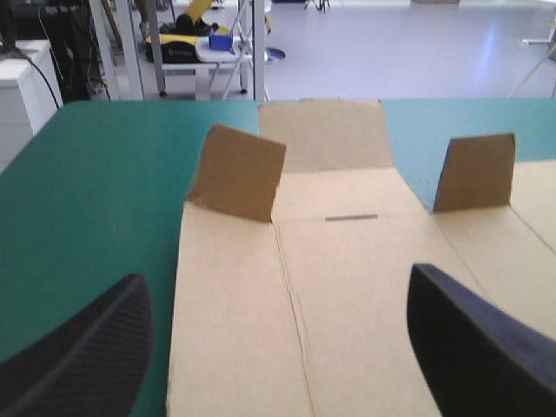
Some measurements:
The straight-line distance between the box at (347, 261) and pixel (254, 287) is 3.8 in.
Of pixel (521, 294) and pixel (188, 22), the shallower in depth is pixel (521, 294).
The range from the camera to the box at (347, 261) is 16.6 in.
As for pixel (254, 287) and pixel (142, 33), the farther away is pixel (142, 33).
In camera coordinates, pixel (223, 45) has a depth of 91.7 in.
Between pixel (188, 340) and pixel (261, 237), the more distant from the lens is pixel (261, 237).
